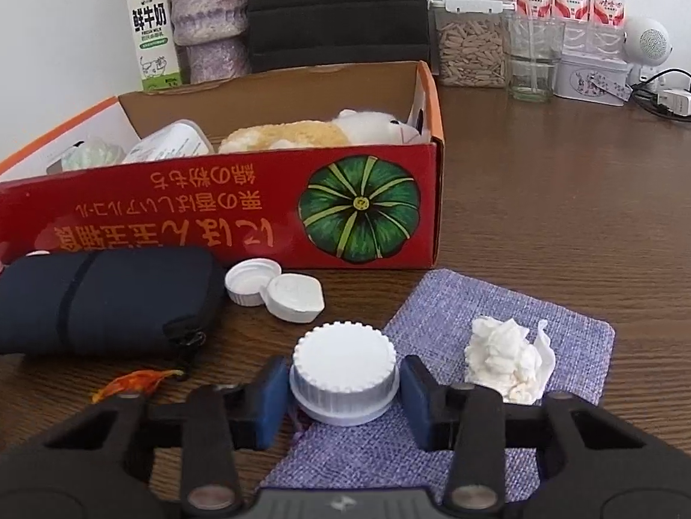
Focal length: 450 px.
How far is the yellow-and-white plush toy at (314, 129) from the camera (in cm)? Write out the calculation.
True span ≈ 12.3 cm
Opposite edges: (230, 134), (409, 125)
Span in the image = sqrt((409 - 230)^2 + (134 - 125)^2) = 179 px
Depth = focal length * true span / span in the image = 450 * 12.3 / 179 = 30.9 cm
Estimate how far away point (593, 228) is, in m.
0.258
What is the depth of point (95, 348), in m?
0.181
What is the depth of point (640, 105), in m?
0.495
